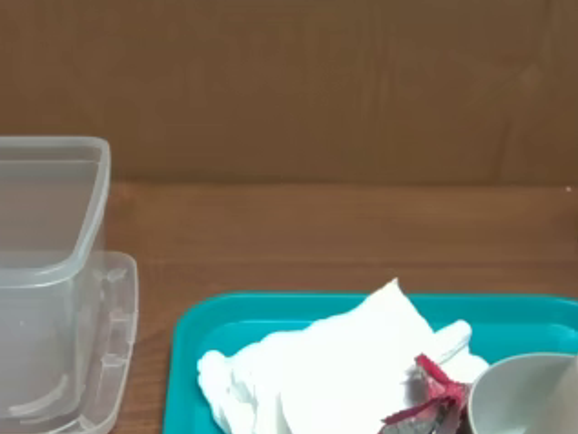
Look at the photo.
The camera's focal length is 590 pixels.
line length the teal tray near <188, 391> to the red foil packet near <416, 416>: 0.122 m
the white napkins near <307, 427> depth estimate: 0.281 m
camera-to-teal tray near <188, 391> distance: 0.320 m
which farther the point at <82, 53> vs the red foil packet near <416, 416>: the point at <82, 53>
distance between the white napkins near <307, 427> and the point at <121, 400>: 0.107 m
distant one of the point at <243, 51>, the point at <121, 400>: the point at <243, 51>
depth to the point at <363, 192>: 0.616 m
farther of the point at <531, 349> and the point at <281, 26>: the point at <281, 26>
